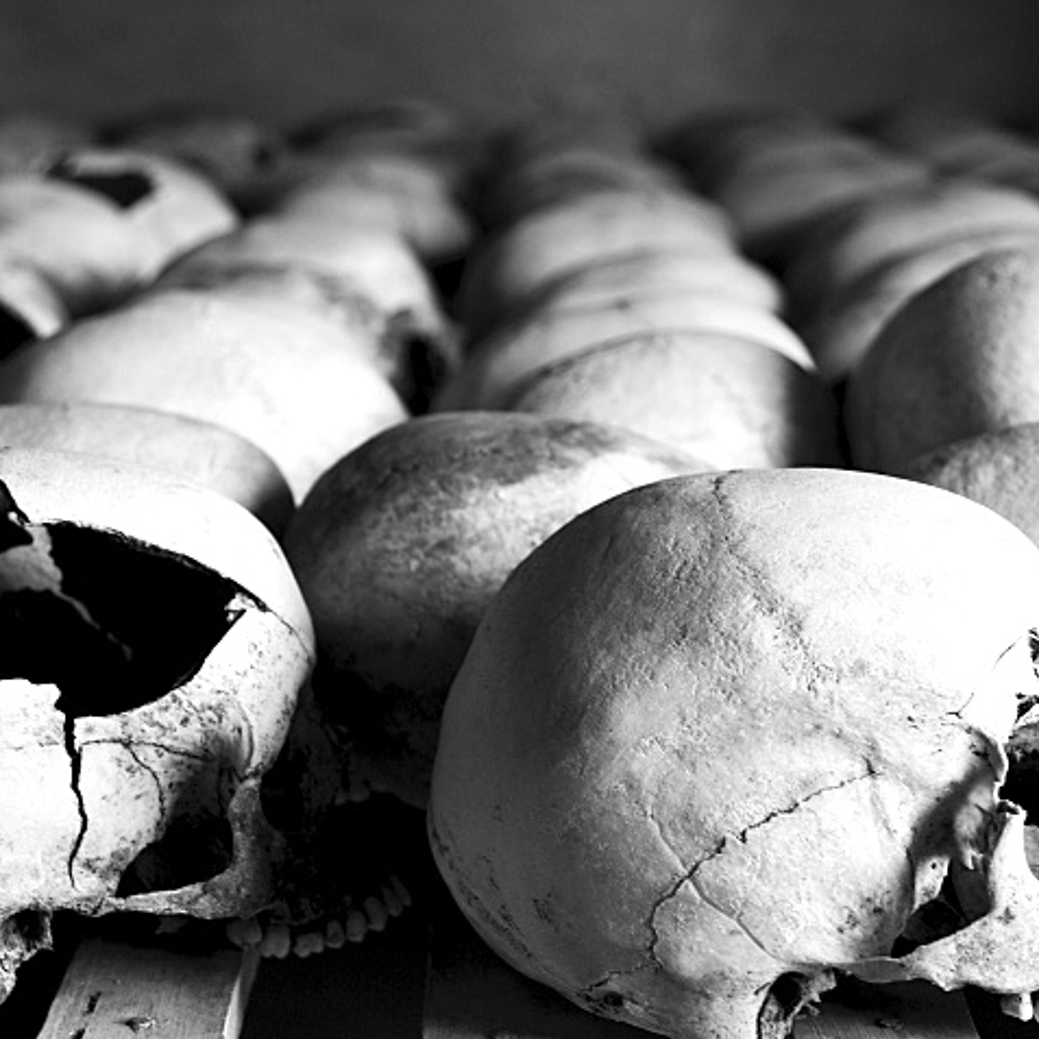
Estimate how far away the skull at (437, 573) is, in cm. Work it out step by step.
Endpoints: (654, 440), (367, 783)
True size ~ 13.8 cm
Size in the image = sqrt((654 - 367)**2 + (783 - 440)**2) = 447 px
Focal length ~ 1820 px
Depth = focal length * true size / size in the image = 1820 * 13.8 / 447 = 56.2 cm
